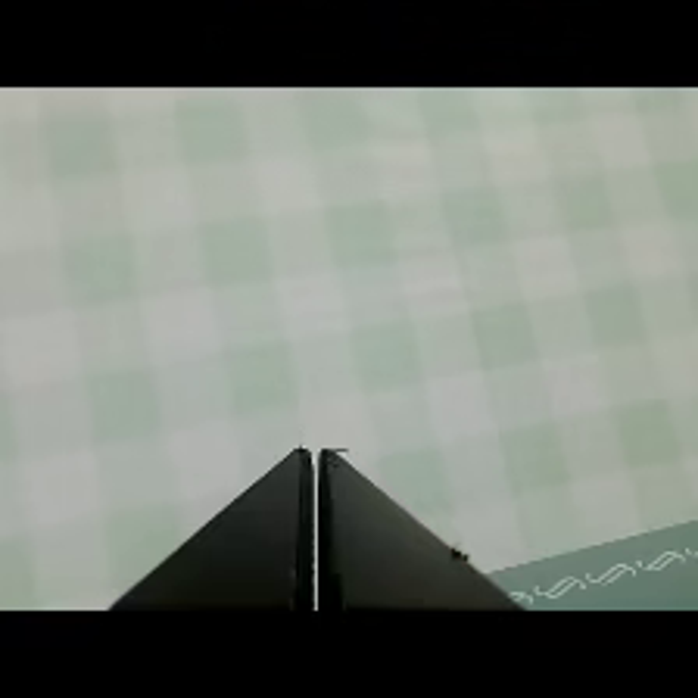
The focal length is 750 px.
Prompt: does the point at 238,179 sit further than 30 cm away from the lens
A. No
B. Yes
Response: B. Yes

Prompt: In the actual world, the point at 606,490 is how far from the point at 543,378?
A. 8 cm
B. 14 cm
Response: A. 8 cm

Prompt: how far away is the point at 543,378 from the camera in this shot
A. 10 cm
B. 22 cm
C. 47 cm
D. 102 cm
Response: C. 47 cm

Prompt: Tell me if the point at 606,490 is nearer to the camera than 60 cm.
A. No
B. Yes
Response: B. Yes

